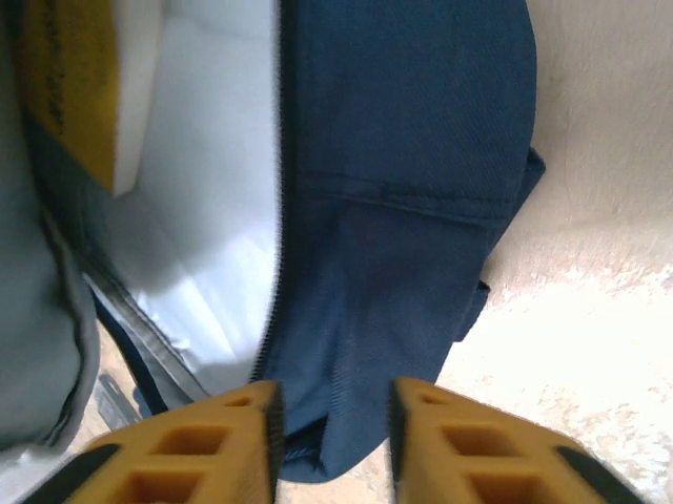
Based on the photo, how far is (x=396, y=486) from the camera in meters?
0.084

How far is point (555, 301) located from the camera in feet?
0.485

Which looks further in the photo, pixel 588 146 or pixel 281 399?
pixel 588 146

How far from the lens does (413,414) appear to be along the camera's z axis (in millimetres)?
73

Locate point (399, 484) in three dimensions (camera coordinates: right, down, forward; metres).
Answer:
(0.012, 0.047, 0.083)

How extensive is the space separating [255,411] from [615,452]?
148 millimetres

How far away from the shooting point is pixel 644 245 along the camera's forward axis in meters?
0.128

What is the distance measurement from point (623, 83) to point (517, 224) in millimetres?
52

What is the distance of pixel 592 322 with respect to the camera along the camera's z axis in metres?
0.143

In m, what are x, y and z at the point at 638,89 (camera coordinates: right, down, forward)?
(0.087, -0.047, 0.118)

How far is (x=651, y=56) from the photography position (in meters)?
0.114

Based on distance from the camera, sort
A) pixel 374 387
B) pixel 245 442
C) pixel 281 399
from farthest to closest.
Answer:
1. pixel 374 387
2. pixel 281 399
3. pixel 245 442

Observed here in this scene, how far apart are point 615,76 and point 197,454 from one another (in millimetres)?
146

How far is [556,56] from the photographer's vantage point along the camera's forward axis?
0.126 meters

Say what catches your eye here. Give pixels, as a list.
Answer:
- yellow book (67, 95)

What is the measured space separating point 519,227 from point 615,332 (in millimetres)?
48

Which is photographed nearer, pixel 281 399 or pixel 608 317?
pixel 281 399

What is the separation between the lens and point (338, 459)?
0.446 ft
